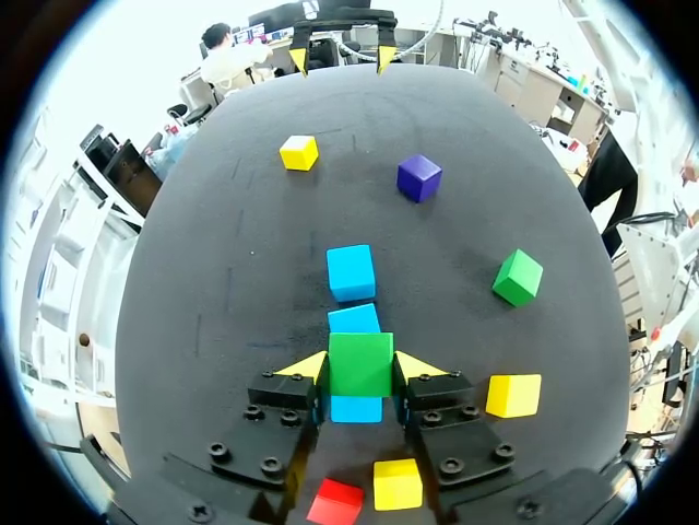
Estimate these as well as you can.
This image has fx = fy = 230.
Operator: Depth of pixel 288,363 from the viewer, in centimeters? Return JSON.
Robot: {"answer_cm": 15.8}
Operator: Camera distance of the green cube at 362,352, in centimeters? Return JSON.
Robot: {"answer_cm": 10.0}
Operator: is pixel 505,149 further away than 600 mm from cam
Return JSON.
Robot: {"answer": false}
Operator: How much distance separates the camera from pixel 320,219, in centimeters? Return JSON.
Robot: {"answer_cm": 21.1}
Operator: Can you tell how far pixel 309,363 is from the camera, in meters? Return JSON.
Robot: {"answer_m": 0.093}
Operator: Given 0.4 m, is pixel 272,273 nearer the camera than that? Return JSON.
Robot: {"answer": true}
